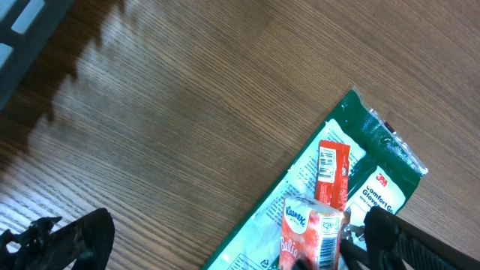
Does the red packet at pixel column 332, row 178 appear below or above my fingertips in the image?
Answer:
above
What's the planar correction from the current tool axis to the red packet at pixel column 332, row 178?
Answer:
right: 86 mm and down: 65 mm
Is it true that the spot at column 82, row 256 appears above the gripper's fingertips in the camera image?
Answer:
no
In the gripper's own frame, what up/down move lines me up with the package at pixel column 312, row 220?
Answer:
down: 69 mm
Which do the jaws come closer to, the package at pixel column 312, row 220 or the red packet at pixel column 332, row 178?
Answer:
package
